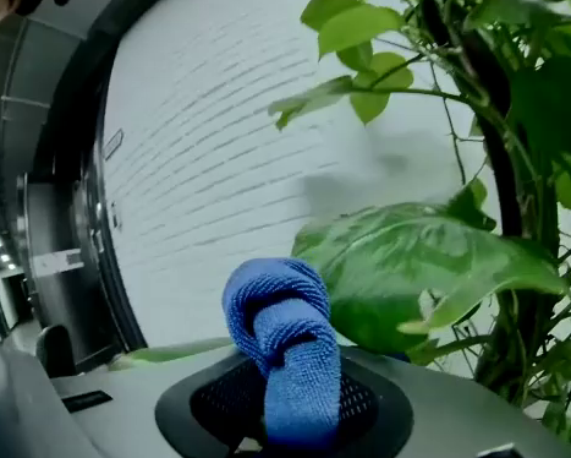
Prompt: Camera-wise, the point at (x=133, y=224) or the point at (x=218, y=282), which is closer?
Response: point at (x=218, y=282)

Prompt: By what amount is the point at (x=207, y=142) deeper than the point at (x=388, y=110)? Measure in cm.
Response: 19.7

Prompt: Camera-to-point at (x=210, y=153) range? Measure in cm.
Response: 66.9

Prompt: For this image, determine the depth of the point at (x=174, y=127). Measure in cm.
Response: 72.6

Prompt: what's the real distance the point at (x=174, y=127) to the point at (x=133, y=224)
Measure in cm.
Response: 56.1

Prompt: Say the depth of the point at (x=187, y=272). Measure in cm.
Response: 74.9

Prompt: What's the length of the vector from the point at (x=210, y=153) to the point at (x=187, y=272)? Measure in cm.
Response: 50.9

